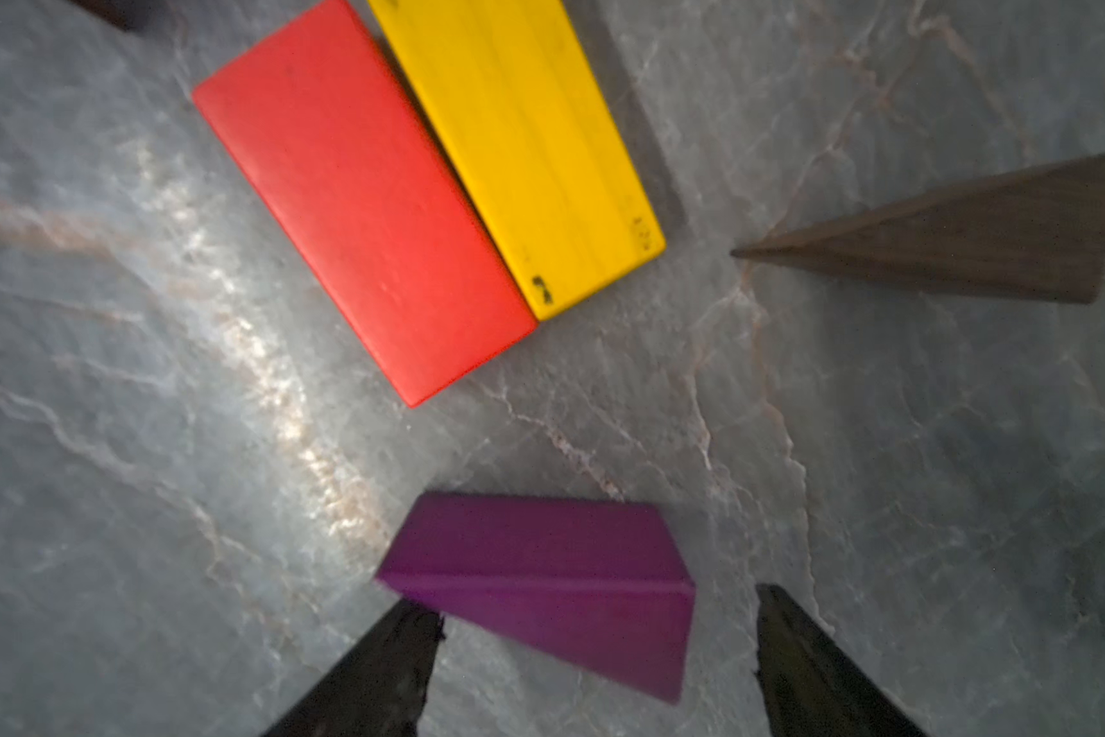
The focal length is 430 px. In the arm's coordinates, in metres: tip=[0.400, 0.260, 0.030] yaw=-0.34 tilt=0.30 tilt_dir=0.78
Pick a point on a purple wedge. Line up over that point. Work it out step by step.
Purple wedge: pixel (559, 582)
Spot straight below the gripper: (581, 566)
Gap right in the picture ≈ -0.007 m
Gap up in the picture ≈ 0.017 m, after correcting for the viewing angle (in raw pixels, the point is below the landing spot)
Picture right, in the arm's axes = (cos(yaw), sin(yaw)) = (cos(-0.34), sin(-0.34)) = (0.943, -0.333)
Picture up, in the arm's axes = (-sin(yaw), cos(yaw)) = (0.333, 0.943)
Move = gap right × picture right + gap up × picture up = -0.007 × (0.943, -0.333) + 0.017 × (0.333, 0.943) = (-0.001, 0.018) m
Target = tip + move = (0.400, 0.260) + (-0.001, 0.018) = (0.399, 0.278) m
Length of the move = √((-0.001)² + 0.018²) = 0.018 m
Lined up before moving (within 0.02 m)? 0.018 < 0.02, so yes
